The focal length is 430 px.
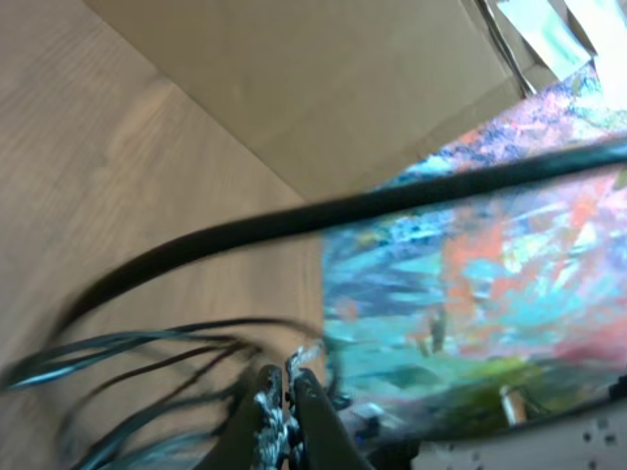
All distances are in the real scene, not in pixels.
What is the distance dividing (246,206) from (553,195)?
2.178 feet

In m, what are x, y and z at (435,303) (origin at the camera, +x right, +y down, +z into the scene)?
(0.341, 0.193, 1.210)

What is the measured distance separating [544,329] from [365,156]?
0.89 m

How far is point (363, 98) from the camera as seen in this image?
2.420 feet

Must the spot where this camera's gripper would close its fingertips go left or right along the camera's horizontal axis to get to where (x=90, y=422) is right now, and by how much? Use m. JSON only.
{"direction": "left", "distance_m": 0.183}

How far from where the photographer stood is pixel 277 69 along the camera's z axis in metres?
0.69

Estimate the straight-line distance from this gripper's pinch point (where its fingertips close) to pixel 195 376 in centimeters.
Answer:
40.1

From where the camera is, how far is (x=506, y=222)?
98.8cm

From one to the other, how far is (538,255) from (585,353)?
60.1 centimetres

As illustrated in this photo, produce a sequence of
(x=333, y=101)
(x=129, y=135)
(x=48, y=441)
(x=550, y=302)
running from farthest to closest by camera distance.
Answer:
(x=550, y=302)
(x=333, y=101)
(x=129, y=135)
(x=48, y=441)

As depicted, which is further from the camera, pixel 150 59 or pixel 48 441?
pixel 150 59

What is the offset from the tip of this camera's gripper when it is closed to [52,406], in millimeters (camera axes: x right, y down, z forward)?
(-206, 106, 236)

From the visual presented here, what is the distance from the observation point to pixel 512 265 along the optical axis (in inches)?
43.19

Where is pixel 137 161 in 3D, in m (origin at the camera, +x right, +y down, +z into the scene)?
(-0.230, -0.097, 0.543)

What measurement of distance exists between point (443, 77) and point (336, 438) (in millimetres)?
743

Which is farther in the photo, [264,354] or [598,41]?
[598,41]

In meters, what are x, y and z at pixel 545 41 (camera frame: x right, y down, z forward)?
(0.360, -0.302, 0.675)

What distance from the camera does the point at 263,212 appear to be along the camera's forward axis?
2.404 ft

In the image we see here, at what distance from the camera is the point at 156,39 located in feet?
2.14

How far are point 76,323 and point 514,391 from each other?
1637 millimetres

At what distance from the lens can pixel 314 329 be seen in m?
0.69

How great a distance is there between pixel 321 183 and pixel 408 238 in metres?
0.28

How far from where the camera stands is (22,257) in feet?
1.20

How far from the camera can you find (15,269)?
355 millimetres

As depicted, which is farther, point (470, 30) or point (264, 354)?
point (470, 30)

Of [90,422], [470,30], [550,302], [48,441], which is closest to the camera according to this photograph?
[48,441]

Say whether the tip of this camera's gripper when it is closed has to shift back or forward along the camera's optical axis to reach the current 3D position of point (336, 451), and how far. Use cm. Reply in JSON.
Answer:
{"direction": "back", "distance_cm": 3.6}
